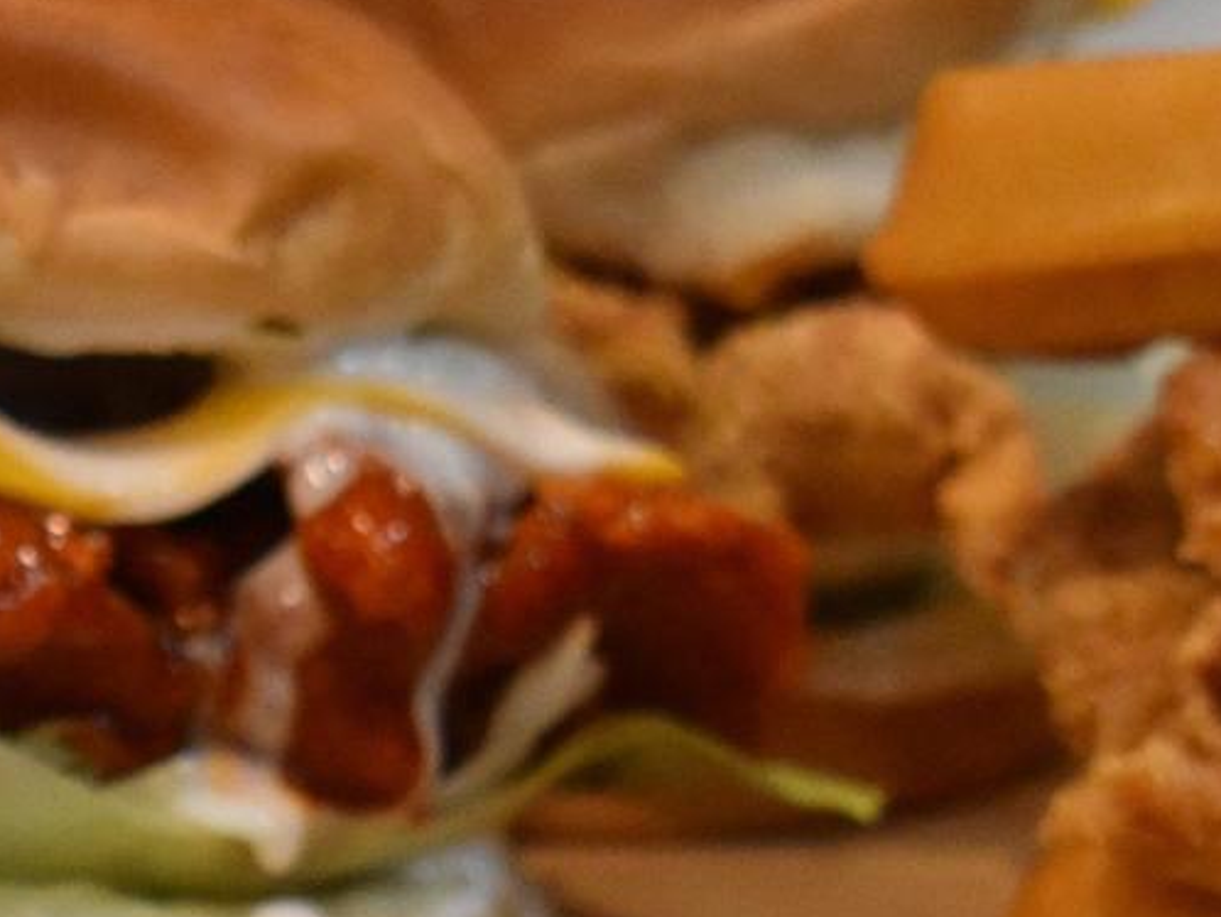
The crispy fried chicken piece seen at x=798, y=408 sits 0.618 meters from the camera.
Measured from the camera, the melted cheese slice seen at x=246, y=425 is 0.523 meters away.
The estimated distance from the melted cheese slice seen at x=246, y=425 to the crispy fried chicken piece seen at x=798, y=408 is 0.111 meters.
